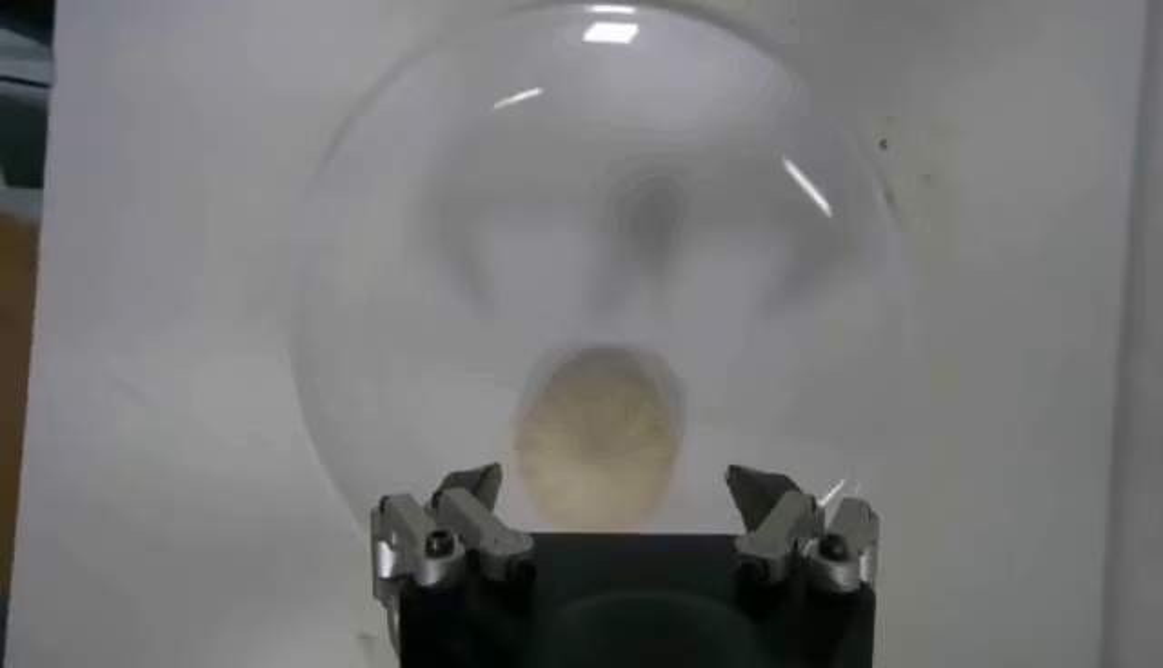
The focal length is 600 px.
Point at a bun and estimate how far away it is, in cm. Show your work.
Position in the image: (595, 436)
Edges: (516, 437), (676, 437)
Apparent size = 676 - 516 = 160 px
Actual size ≈ 8.6 cm
Distance from the camera = focal length × actual size / apparent size = 600 × 8.6 / 160 = 32.2 cm
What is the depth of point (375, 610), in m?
0.32
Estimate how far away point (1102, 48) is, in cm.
33.6
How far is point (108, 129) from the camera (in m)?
0.31
